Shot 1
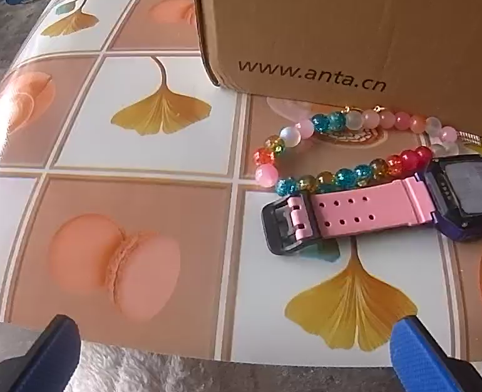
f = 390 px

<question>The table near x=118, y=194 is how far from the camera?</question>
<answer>About 6.9 in.</answer>
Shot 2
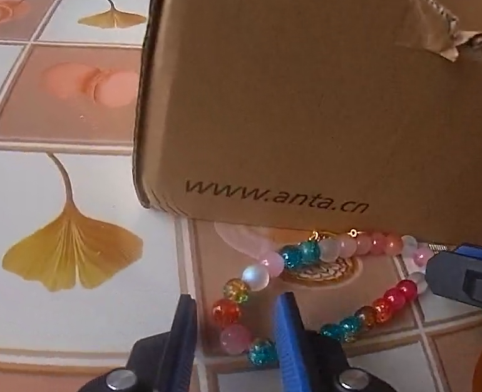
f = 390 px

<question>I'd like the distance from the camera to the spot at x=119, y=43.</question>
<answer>About 9.2 in.</answer>
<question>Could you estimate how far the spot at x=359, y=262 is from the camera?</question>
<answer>About 6.6 in.</answer>
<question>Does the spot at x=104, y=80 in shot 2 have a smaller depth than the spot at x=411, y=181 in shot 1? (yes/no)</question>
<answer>No.</answer>
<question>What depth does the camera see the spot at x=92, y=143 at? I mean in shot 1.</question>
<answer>About 7.6 in.</answer>
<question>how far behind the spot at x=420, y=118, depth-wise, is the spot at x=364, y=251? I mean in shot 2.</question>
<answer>About 1.9 in.</answer>
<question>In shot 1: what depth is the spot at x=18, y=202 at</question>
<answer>About 6.8 in.</answer>
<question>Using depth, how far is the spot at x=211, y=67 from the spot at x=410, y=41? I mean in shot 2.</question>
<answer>About 2.2 in.</answer>
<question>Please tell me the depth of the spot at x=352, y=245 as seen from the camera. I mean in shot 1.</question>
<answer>About 6.3 in.</answer>
